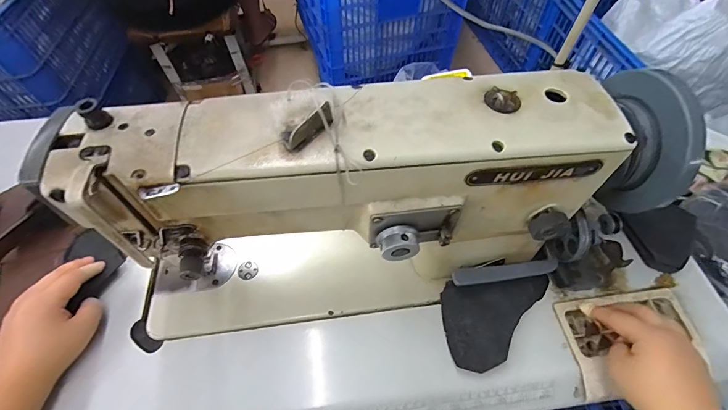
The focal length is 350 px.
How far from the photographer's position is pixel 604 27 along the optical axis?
3.555 feet

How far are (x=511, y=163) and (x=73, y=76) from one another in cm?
133.9

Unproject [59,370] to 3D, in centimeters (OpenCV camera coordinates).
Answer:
(-31.2, 17.0, 35.6)

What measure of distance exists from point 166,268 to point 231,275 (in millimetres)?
82

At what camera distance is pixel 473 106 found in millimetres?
275

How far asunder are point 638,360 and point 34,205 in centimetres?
66.6

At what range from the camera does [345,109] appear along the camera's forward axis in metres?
0.27

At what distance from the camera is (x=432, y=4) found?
1.03 meters

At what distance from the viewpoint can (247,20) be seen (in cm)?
153.0

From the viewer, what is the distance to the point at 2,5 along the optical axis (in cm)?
86.9

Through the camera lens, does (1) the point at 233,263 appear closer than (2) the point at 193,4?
Yes

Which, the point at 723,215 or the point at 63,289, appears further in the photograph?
the point at 723,215

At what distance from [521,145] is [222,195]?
0.747 ft

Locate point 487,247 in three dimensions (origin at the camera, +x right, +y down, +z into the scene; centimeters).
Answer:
(14.0, 4.9, 39.6)

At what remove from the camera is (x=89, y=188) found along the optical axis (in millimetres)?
229

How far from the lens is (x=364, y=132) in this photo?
260 millimetres

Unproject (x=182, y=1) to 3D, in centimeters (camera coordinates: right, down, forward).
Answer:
(-56.7, -63.4, 108.6)

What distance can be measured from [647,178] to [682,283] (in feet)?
0.68

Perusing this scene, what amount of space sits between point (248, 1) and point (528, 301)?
160.4 cm

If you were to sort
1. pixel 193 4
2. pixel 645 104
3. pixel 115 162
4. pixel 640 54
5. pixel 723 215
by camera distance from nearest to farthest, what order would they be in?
1. pixel 115 162
2. pixel 645 104
3. pixel 723 215
4. pixel 640 54
5. pixel 193 4

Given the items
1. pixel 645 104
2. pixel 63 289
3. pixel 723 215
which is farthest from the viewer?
pixel 723 215

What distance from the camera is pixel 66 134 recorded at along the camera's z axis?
0.828 feet

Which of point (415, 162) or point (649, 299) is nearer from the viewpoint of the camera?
point (415, 162)
